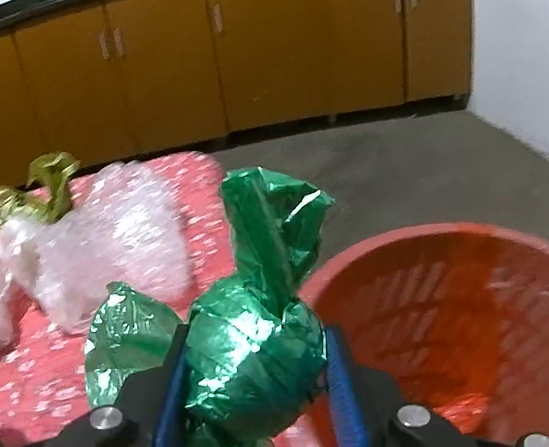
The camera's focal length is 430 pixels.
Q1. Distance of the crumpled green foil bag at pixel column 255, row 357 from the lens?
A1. 0.10 meters from the camera.

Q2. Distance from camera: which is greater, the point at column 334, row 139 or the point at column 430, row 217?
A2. The point at column 334, row 139, it's more distant.

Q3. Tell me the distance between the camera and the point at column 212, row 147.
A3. About 1.77 meters.

